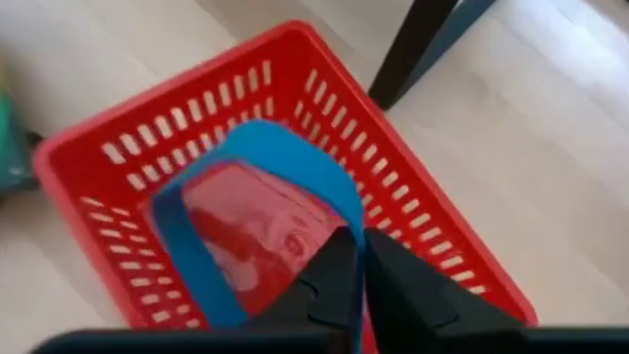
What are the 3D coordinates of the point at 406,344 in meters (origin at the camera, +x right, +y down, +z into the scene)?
(0.015, 0.028, 0.067)

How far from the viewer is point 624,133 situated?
0.257 metres

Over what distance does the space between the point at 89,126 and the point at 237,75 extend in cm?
5.9

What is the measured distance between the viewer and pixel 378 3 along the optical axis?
25.4 cm

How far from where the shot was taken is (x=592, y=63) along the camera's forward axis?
0.887ft

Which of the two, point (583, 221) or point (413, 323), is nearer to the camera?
point (413, 323)

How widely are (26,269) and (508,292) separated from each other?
0.655 feet

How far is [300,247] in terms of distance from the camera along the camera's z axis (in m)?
0.195

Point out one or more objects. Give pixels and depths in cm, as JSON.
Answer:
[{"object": "red tray", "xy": [450, 247], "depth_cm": 16.0}]

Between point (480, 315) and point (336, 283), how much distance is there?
0.080 ft

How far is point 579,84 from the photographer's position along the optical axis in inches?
10.36

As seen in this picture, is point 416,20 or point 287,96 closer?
point 416,20

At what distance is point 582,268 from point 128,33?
0.937ft

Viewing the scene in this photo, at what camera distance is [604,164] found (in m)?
0.248

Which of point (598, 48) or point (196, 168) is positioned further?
point (598, 48)

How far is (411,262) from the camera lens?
0.267 ft

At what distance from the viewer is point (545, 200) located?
0.767ft

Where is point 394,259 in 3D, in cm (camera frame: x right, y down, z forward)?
(1.6, 1.7, 8.3)
